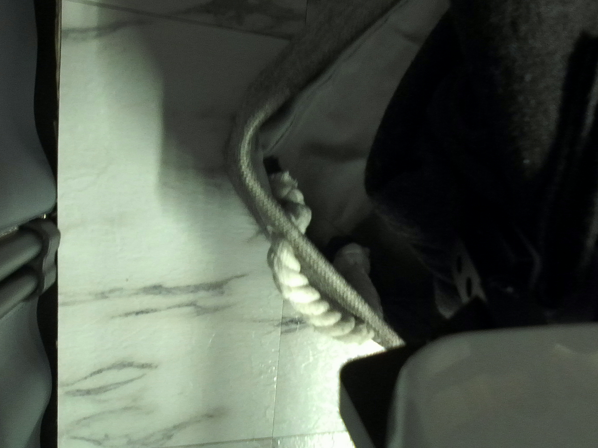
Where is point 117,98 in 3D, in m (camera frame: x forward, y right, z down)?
(0.308, -0.117, -0.081)

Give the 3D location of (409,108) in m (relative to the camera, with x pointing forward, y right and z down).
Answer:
(0.144, 0.035, -0.037)

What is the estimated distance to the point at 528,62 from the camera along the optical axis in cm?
11.3

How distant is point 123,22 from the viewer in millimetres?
303

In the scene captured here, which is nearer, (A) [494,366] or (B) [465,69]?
(A) [494,366]

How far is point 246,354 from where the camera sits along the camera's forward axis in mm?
352

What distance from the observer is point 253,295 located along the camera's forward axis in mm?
347

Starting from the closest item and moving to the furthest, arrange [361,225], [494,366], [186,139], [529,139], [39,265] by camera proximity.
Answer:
1. [494,366]
2. [529,139]
3. [39,265]
4. [186,139]
5. [361,225]

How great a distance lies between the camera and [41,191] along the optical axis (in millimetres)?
298

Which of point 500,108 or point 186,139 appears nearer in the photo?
point 500,108

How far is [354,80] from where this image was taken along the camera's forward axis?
34.5 centimetres

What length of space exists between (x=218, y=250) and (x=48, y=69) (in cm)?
15.5

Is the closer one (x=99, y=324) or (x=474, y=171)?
(x=474, y=171)

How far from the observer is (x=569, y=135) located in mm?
112

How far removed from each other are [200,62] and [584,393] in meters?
0.304

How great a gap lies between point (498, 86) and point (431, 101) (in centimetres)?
2.7

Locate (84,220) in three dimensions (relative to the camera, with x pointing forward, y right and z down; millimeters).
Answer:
(315, -141, -2)

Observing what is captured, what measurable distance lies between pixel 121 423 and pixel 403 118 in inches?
12.24

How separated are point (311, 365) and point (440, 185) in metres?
0.264

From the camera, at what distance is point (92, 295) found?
0.322m

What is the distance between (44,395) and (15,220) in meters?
0.127

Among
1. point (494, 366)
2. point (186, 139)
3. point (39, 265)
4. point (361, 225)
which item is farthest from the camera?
point (361, 225)

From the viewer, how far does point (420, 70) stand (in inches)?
5.57
